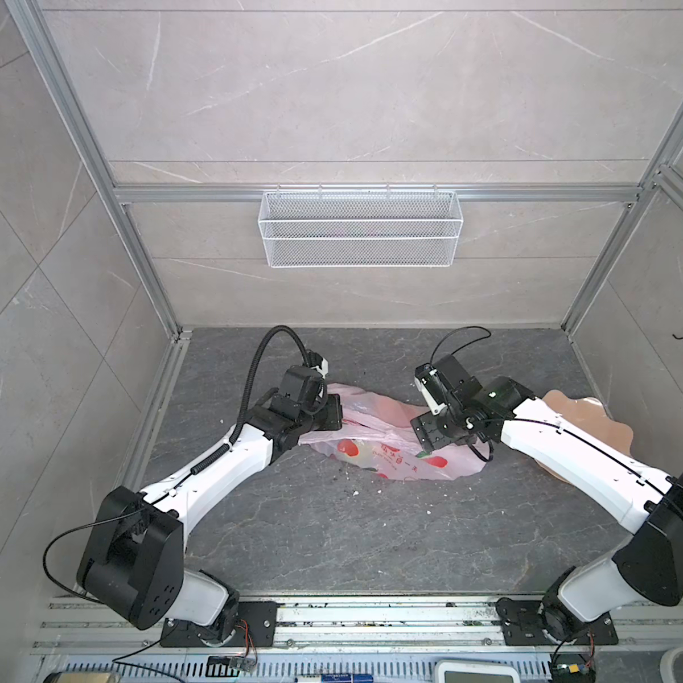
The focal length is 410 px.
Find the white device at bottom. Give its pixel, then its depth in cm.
(445, 671), 66.7 cm
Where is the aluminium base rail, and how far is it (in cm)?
(308, 628), 75.8 cm
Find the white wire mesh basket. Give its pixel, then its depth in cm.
(388, 218), 93.8 cm
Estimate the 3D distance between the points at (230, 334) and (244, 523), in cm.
56.6
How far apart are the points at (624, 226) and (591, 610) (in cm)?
84.6
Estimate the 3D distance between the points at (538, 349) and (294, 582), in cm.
88.2
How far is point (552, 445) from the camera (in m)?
0.505
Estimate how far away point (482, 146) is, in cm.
87.5
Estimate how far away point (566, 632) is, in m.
0.657
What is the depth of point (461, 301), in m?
1.200
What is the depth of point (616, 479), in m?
0.459
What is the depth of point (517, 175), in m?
0.918
